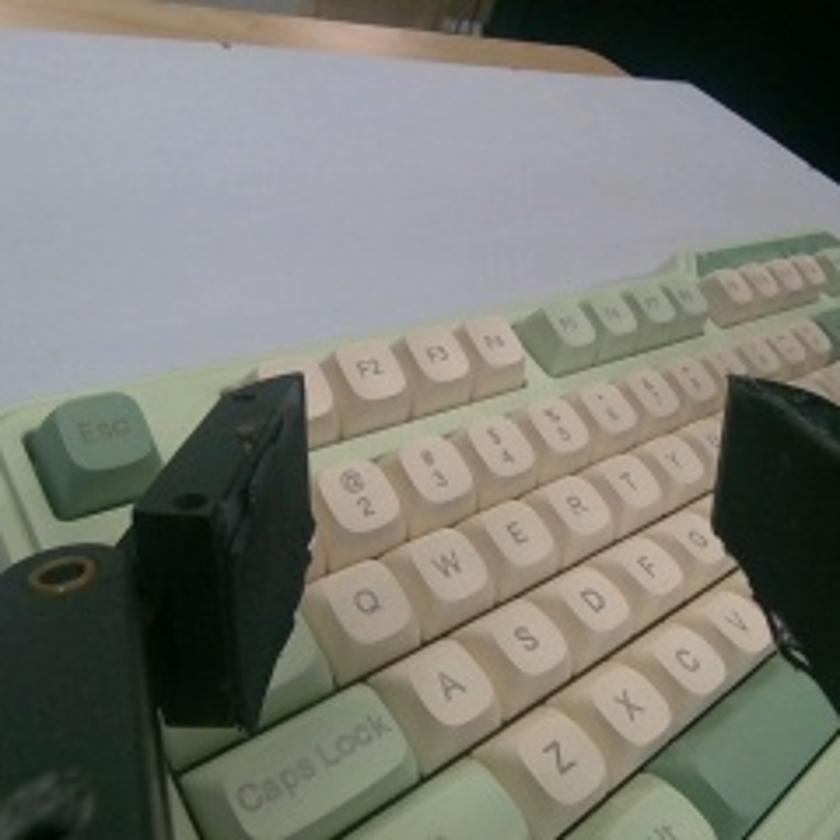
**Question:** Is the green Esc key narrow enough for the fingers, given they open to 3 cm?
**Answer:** Yes

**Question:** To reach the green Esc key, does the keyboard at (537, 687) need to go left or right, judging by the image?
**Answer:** Left

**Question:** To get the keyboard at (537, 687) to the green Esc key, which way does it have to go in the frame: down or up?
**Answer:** Up

